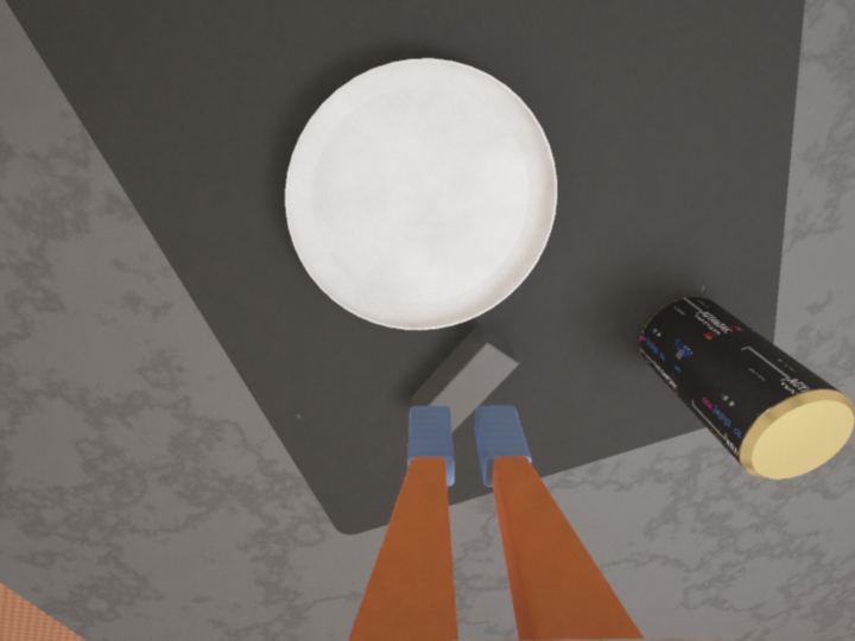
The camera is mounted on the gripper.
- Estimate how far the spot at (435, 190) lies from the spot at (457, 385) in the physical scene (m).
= 0.13
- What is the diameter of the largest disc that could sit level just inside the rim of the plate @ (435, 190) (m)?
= 0.16
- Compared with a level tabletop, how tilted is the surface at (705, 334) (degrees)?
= 90
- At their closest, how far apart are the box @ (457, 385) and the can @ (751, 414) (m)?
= 0.10
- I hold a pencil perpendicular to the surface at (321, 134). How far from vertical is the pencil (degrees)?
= 29
